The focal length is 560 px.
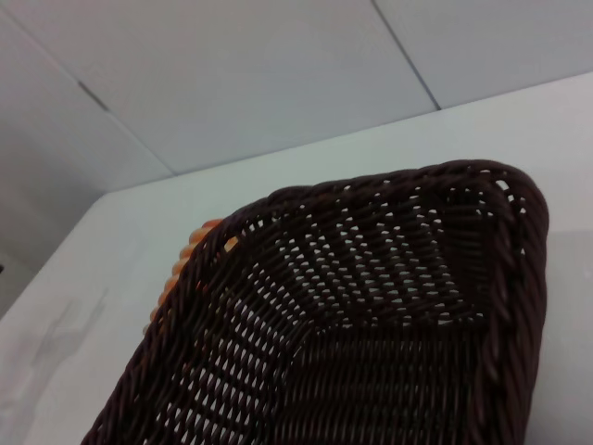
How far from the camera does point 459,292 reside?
0.303 m

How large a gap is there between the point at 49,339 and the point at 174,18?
37.7 cm

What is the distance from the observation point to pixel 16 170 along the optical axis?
888 millimetres

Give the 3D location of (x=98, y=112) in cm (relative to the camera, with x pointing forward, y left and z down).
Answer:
(67.1, 24.2, -13.2)

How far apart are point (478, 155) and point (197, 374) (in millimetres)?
245

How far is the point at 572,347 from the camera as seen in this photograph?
0.268m

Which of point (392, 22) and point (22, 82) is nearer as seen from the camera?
point (392, 22)

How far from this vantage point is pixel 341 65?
47.2 cm

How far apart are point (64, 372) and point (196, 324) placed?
1.022 feet

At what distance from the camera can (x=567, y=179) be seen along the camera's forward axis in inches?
13.41

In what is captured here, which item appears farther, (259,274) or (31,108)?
(31,108)

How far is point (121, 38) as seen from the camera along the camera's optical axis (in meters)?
0.545

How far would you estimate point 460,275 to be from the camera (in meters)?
0.292

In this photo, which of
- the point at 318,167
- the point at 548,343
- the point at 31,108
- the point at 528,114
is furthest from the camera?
the point at 31,108

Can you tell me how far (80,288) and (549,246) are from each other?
547 millimetres

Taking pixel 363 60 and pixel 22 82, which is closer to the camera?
pixel 363 60

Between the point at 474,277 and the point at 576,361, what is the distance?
5.9 cm

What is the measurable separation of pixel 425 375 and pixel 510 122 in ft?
0.680

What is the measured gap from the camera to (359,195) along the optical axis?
286mm

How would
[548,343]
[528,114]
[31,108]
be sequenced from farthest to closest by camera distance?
[31,108] > [528,114] > [548,343]

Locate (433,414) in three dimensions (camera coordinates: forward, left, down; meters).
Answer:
(0.278, -0.064, 0.094)

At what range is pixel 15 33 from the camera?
600 millimetres

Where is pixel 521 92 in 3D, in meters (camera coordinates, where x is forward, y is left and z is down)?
(0.425, -0.164, -0.099)
